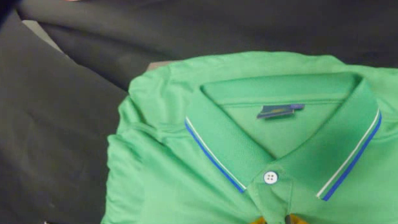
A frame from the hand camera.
Prompt: Is it the booth wall near 262,12 or the green polo shirt near 282,160 that's closer to the camera? Answer in JSON.
Response: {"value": "green polo shirt"}

Prompt: Find the depth of point 365,220. Answer in inches. Round it. Answer in JSON.
Response: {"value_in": 4}

Prompt: What's the range from the camera to point 254,133? Answer in inches. Round it. Answer in JSON.
Response: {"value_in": 6}

Prompt: Say which is more distant from the camera: point 395,194 or point 177,22. Answer in JSON.
Response: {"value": "point 177,22"}

Prompt: Point 235,205 and point 179,132: which is further from the camera? Answer in JSON.
Response: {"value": "point 179,132"}

